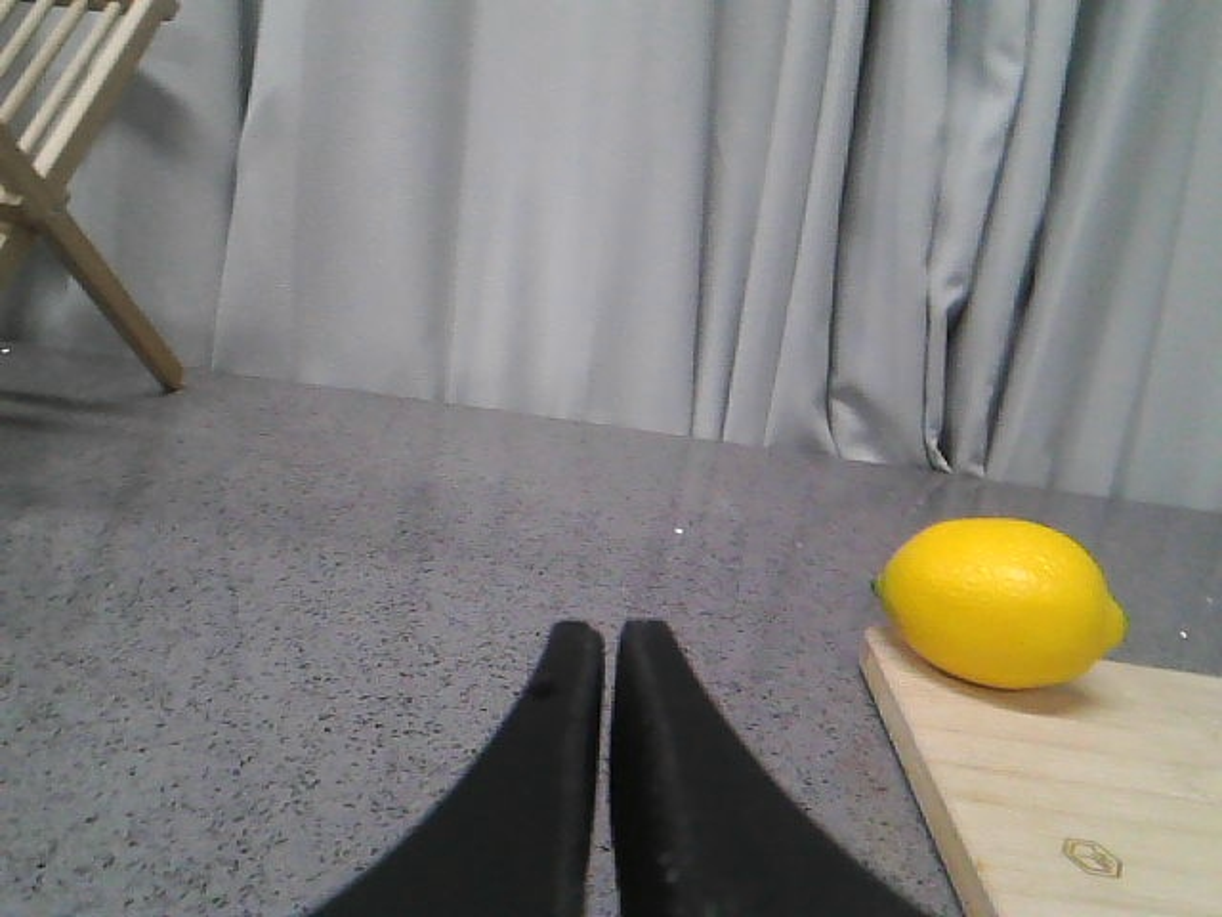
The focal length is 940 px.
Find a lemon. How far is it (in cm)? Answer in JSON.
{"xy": [999, 600], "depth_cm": 35.7}
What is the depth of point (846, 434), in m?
0.747
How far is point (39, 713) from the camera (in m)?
0.318
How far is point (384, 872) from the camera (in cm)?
6.5
